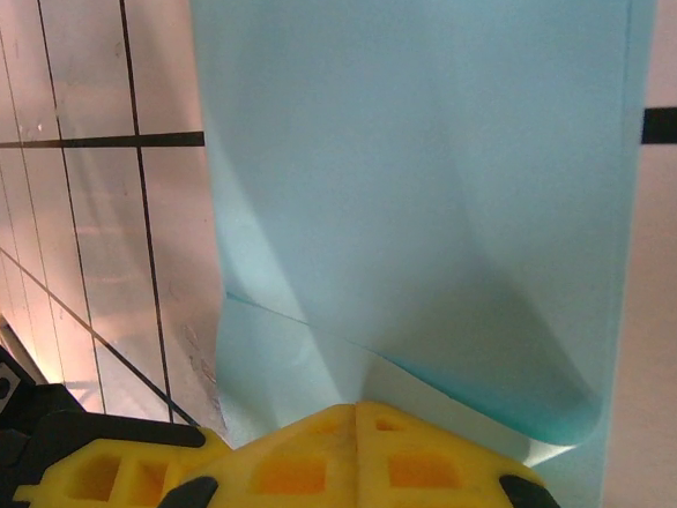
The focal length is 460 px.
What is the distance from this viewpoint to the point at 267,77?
3.90 inches

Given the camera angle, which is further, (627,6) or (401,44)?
(401,44)

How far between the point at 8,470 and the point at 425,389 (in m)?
0.095

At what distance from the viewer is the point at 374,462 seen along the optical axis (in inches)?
2.61

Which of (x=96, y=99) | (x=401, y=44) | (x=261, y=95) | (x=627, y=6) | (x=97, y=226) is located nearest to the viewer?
(x=627, y=6)

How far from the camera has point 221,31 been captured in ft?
0.356

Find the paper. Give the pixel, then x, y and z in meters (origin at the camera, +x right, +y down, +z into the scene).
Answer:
(426, 186), at (0.014, -0.011, 0.074)

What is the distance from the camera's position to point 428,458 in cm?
7.0

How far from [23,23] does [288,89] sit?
8.90 inches

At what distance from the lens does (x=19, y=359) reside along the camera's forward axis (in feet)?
1.746

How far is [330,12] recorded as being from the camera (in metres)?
0.082

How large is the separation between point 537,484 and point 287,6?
93 millimetres

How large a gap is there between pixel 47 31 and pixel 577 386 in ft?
0.830

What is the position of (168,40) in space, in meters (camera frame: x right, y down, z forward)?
(-0.048, -0.060, 0.128)

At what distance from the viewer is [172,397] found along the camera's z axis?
0.177 meters

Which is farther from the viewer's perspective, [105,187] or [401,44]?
[105,187]

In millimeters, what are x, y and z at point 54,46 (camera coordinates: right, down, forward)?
(-127, -93, 206)

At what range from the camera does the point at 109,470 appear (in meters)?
0.109
